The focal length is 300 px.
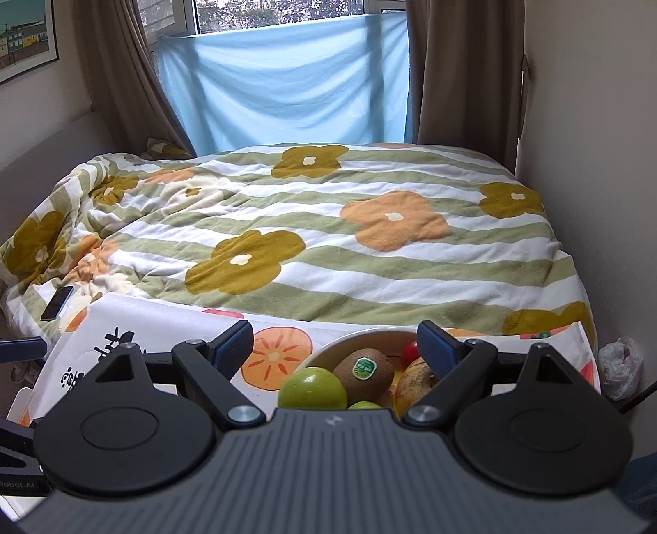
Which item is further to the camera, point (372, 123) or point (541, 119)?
point (372, 123)

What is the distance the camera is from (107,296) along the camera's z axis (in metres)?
0.412

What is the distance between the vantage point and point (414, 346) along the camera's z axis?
27.7 cm

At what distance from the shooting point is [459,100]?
3.701ft

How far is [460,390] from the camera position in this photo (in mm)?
66

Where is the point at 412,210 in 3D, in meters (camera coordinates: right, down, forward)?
(0.224, -0.117, 0.834)

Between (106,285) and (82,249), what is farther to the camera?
(82,249)

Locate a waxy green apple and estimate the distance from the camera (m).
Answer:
[312, 388], 0.222 m

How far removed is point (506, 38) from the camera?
2.907 ft

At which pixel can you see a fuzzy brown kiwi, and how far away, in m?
(364,372), 0.252 m

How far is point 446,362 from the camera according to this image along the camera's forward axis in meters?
0.103

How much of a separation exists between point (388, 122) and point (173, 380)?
5.016 feet

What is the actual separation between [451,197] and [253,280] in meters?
0.615

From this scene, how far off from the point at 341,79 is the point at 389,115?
296 mm

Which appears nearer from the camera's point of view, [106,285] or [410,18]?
[106,285]

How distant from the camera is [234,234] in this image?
2.738ft

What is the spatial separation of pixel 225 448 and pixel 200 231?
90.2 cm

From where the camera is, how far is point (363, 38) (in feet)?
3.782

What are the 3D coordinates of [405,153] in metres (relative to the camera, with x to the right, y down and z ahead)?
(0.271, -0.364, 1.071)

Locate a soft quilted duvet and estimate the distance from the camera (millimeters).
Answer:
[329, 247], 729 millimeters

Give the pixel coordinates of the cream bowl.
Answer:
(329, 349)
